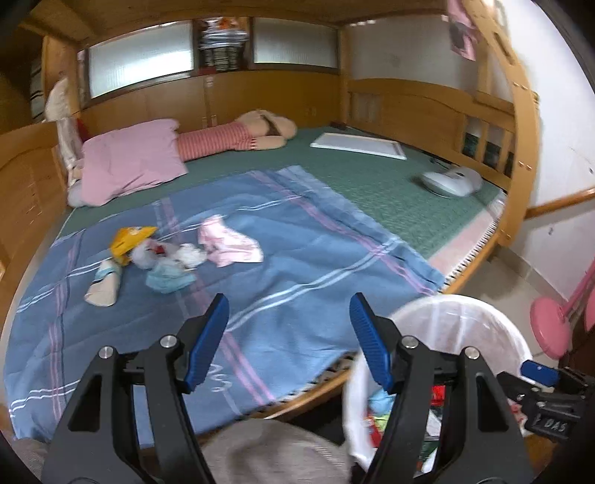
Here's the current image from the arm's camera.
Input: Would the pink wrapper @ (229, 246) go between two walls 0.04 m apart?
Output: Nope
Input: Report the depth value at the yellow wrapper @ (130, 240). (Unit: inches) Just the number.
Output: 14.8
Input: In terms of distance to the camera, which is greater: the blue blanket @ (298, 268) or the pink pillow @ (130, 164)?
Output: pink pillow
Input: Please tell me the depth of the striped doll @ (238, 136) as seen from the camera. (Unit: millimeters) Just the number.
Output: 1088
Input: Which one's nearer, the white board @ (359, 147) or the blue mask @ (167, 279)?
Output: blue mask
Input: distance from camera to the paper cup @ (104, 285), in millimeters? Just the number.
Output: 325
